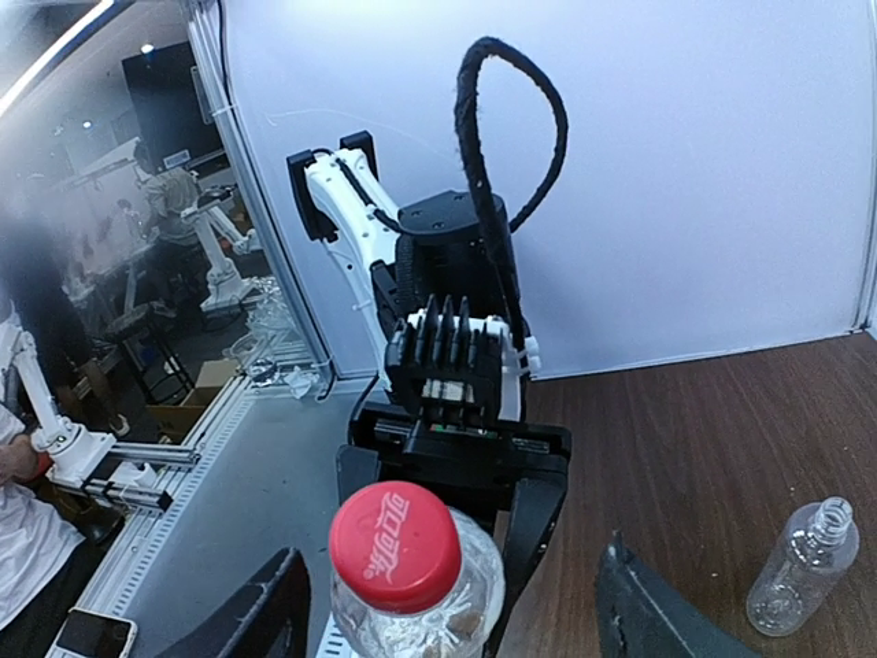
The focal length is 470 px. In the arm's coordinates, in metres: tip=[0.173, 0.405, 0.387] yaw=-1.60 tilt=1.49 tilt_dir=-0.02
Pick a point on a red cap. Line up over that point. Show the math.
Red cap: at (395, 546)
Where the gripper would land: (452, 575)
Error right in the picture ≈ -0.011 m
Error up in the picture ≈ 0.004 m
Picture right, in the arm's axes = (cos(yaw), sin(yaw)) = (cos(-1.60), sin(-1.60)) = (-0.029, -1.000)
Picture up, in the arm's axes = (-sin(yaw), cos(yaw)) = (1.000, -0.029)
Move = error right × picture right + error up × picture up = -0.011 × (-0.029, -1.000) + 0.004 × (1.000, -0.029) = (0.004, 0.011) m
Target = tip + move = (0.173, 0.405) + (0.004, 0.011) = (0.177, 0.416) m
Length of the move = √(0.004² + 0.011²) = 0.012 m
Already lined up (within 0.02 m)? 0.012 < 0.02, so yes
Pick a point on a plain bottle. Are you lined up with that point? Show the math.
Plain bottle: at (805, 565)
Where the gripper would land: (452, 575)
Error right in the picture ≈ 0.219 m
Error up in the picture ≈ 0.072 m
Picture right, in the arm's axes = (cos(yaw), sin(yaw)) = (cos(-1.60), sin(-1.60)) = (-0.029, -1.000)
Picture up, in the arm's axes = (-sin(yaw), cos(yaw)) = (1.000, -0.029)
Move = error right × picture right + error up × picture up = 0.219 × (-0.029, -1.000) + 0.072 × (1.000, -0.029) = (0.066, -0.221) m
Target = tip + move = (0.173, 0.405) + (0.066, -0.221) = (0.239, 0.184) m
Length of the move = √(0.066² + (-0.221)²) = 0.231 m
Lined up (within 0.02 m)? 0.231 ≥ 0.02, so no
